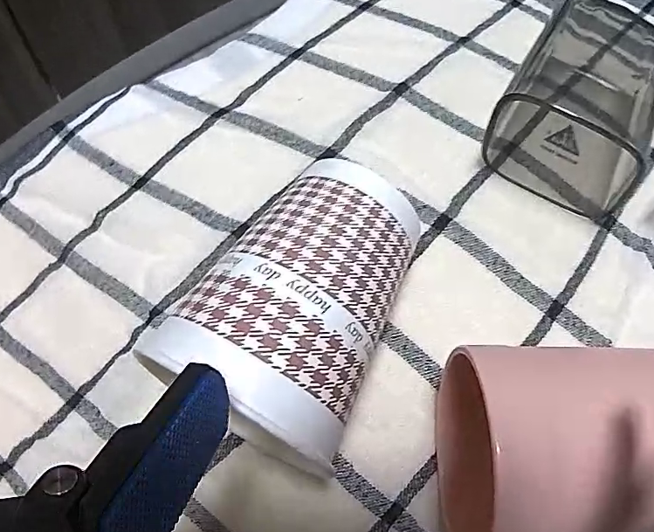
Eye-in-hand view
Prompt: Depth estimate for the pink cup near column 569, row 462, please. (in inches)
Response: Depth: 4.8 inches.

Prompt: Would you say the smoky square tumbler near column 578, row 113 is behind the cloth near column 63, row 252, depth-wise, from the camera's view?
Response: no

Prompt: Quick check: how far is the smoky square tumbler near column 578, row 113 from pixel column 418, row 175? (in inches)
Response: My estimate is 3.2 inches.

Prompt: Please determine how far apart the pink cup near column 569, row 462 and the cloth near column 63, row 252 are. (in inches)
Response: Roughly 8.9 inches.

Prompt: Please tell me whether pixel column 334, row 2 or the houndstooth paper cup near column 299, row 314 is farther from the camera.
Response: I'd go with pixel column 334, row 2.

